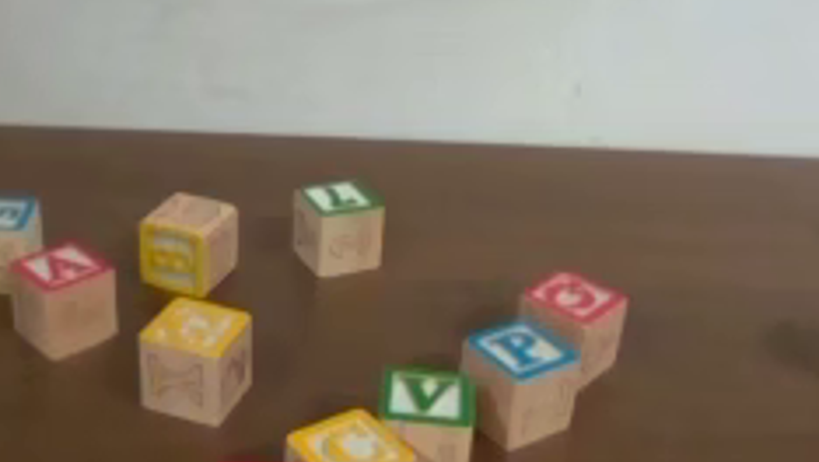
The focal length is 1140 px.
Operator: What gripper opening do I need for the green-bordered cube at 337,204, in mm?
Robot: The green-bordered cube at 337,204: about 38 mm.
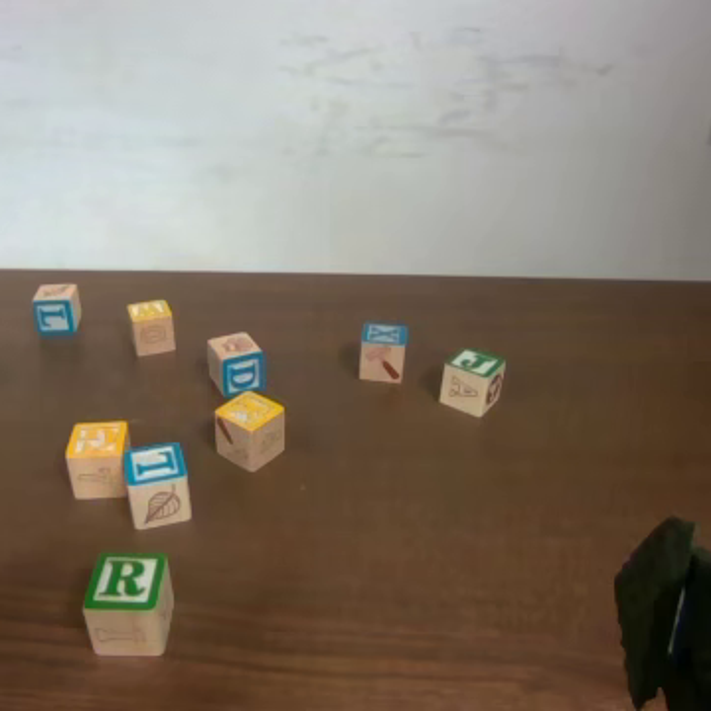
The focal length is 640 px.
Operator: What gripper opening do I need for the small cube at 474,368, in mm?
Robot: The small cube at 474,368: about 37 mm.
